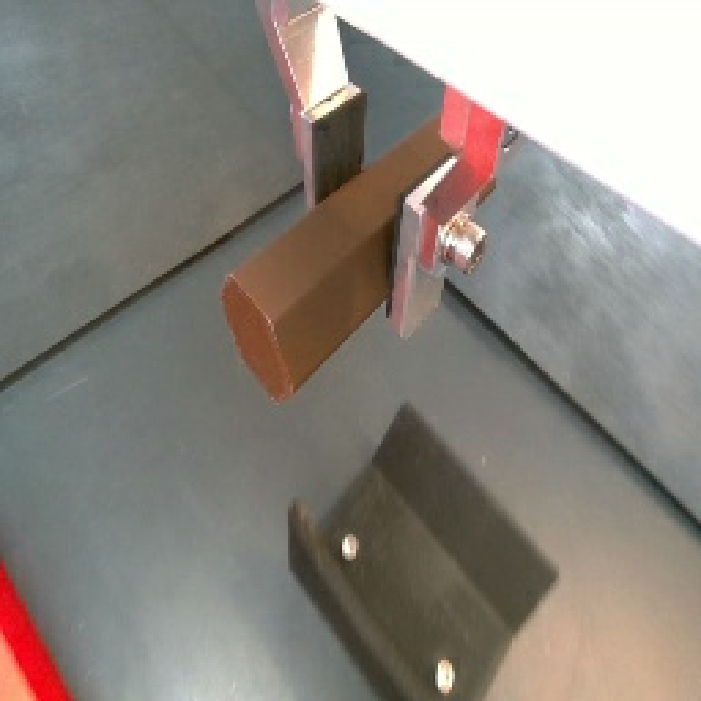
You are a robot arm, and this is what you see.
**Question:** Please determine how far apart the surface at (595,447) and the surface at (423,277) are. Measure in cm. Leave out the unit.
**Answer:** 27.6

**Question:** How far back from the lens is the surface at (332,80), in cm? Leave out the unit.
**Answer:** 13.4

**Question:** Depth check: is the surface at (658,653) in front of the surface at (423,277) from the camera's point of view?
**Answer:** no

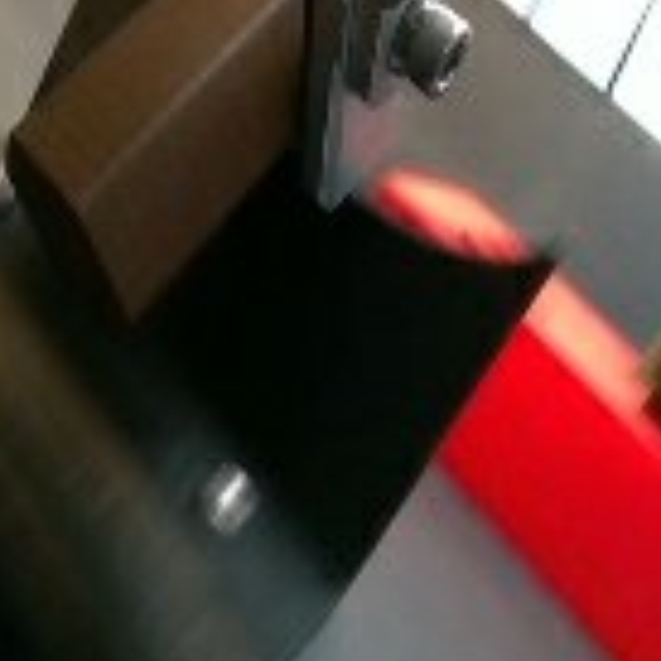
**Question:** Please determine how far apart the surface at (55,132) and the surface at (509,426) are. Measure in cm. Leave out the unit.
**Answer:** 19.5

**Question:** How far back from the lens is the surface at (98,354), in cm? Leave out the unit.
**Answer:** 15.2

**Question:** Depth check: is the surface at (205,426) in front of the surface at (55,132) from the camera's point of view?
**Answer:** no

